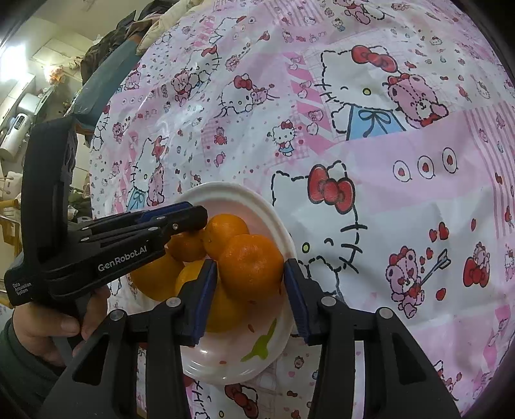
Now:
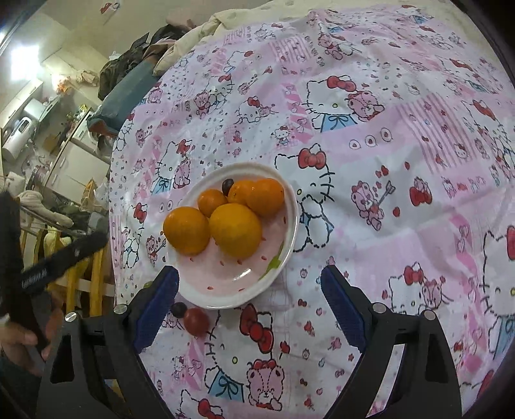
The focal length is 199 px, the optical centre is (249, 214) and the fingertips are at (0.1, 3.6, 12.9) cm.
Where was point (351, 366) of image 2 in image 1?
out of view
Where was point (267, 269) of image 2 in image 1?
[253, 351]
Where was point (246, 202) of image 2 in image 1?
[220, 267]
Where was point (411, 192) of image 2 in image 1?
[466, 266]
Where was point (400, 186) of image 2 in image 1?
[457, 258]
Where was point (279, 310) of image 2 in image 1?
[265, 392]
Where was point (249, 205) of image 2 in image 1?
[223, 275]
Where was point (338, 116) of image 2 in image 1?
[374, 112]
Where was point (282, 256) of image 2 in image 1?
[271, 348]
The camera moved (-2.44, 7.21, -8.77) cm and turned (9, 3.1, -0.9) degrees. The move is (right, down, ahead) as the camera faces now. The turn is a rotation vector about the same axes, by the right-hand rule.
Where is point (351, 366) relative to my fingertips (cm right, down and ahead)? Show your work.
Match in image 1: out of view, so can't triangulate
Depth by eye ≈ 12.2 cm
Right of the camera ≈ 9.2 cm
Down from the camera ≈ 13.8 cm
Offset = (right, down, depth) - fingertips = (9.2, 13.8, 12.2) - (0.1, 3.6, 12.9) = (9.1, 10.2, -0.7) cm
Between the fingers? no
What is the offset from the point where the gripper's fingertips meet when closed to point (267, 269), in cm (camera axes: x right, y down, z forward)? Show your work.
Match in image 1: (253, 351)
Lens distortion: too large to triangulate
Depth by eye ≈ 20.0 cm
Right of the camera ≈ 1.9 cm
Down from the camera ≈ 5.7 cm
Offset = (right, down, depth) - fingertips = (1.9, 5.7, 20.0) - (0.1, 3.6, 12.9) = (1.8, 2.1, 7.1) cm
Between the fingers? no
